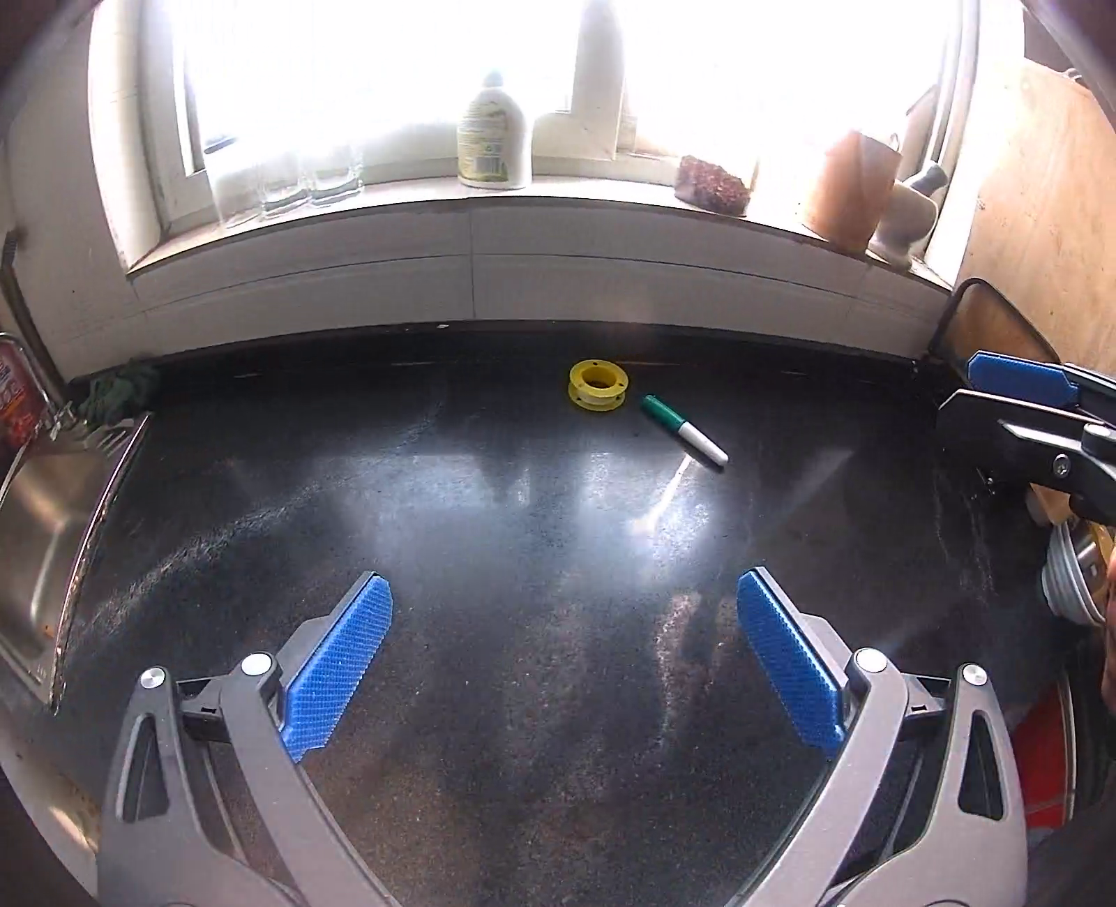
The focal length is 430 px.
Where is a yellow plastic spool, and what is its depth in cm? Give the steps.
Location: (598, 385)
Edges: (568, 385), (627, 385)
Size in pixels = 627 - 568 = 59 px
Physical size: about 5.7 cm
Distance = focal length * physical size / size in pixels = 430 * 5.7 / 59 = 41.5 cm
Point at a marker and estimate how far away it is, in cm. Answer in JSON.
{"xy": [653, 405], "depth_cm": 40.2}
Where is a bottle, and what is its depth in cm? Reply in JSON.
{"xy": [494, 133], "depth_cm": 29.6}
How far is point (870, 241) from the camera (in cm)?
38.3
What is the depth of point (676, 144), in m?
0.37
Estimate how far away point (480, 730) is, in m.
0.22
